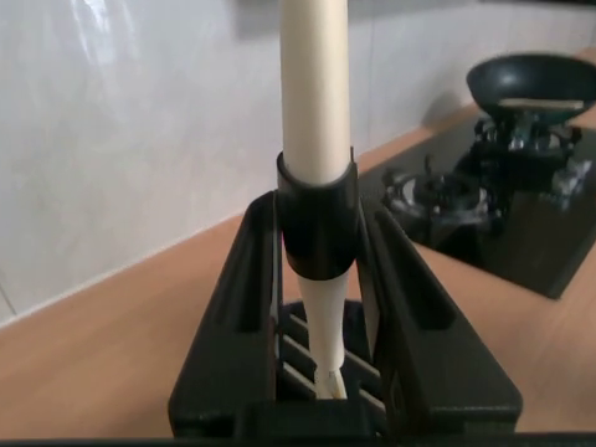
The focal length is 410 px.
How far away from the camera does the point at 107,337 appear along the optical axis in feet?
1.52

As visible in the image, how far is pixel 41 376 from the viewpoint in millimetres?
413

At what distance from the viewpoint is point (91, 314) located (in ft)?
1.62

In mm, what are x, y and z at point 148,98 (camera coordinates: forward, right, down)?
(539, -204, -169)

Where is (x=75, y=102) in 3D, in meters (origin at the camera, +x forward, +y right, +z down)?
(0.476, -0.270, -0.147)

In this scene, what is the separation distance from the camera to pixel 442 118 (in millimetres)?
1097

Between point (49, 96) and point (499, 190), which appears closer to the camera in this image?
point (49, 96)

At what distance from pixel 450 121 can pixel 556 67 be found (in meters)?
0.26

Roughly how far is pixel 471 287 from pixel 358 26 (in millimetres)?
519

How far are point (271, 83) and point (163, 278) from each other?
365 millimetres

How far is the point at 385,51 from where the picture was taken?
0.86 m

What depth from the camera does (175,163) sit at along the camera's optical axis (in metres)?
0.61

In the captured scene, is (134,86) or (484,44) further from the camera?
(484,44)

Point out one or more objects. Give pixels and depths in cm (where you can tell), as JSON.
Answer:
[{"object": "dark pan", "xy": [538, 81], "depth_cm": 94.2}, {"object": "handle", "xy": [314, 86]}]

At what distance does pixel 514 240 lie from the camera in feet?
2.02

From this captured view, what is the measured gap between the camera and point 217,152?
656 mm

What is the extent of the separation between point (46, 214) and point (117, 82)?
191mm
